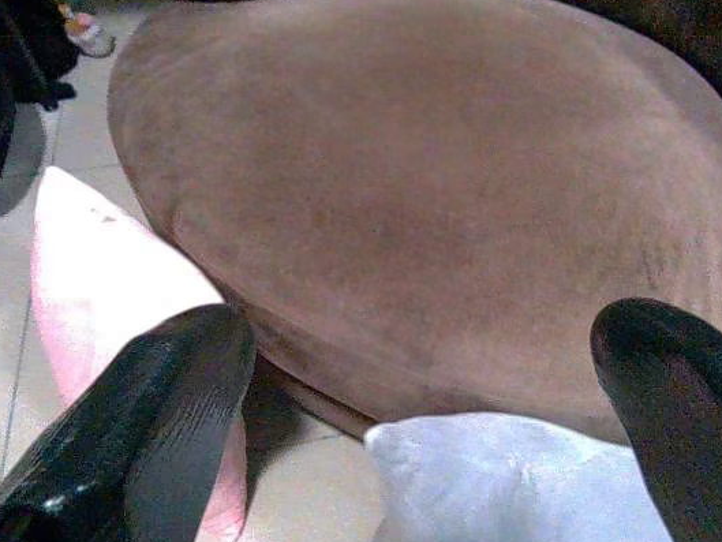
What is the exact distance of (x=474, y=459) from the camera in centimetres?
35.5

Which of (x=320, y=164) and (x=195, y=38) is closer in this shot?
(x=320, y=164)

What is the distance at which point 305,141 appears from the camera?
0.480 metres

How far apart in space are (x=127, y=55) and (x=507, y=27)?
408mm

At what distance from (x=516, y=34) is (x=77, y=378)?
0.547 m

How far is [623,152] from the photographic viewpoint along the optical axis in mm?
486

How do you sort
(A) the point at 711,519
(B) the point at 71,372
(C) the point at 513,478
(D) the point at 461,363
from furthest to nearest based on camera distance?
1. (B) the point at 71,372
2. (D) the point at 461,363
3. (C) the point at 513,478
4. (A) the point at 711,519

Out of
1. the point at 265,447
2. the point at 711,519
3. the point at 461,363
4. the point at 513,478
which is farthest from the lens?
the point at 265,447

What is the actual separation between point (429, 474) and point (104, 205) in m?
0.376

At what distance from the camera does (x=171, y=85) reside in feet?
1.797

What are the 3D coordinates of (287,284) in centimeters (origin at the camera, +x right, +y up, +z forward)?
(-5.7, -1.1, 44.4)

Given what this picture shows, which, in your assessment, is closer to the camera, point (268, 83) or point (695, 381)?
point (695, 381)

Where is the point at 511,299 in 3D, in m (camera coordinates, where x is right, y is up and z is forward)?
(0.112, -0.022, 0.414)

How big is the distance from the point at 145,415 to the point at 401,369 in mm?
369

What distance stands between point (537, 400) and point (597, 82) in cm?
33.4

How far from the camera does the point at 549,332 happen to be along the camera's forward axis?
0.407 m

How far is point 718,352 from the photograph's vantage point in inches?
2.86

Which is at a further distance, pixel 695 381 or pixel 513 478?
pixel 513 478

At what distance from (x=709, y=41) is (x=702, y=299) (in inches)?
12.98

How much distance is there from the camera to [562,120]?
502 mm

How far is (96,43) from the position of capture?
1.190 meters

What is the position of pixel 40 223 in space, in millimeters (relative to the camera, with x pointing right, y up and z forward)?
(-287, 43, 516)

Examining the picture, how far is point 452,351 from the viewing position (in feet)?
1.349
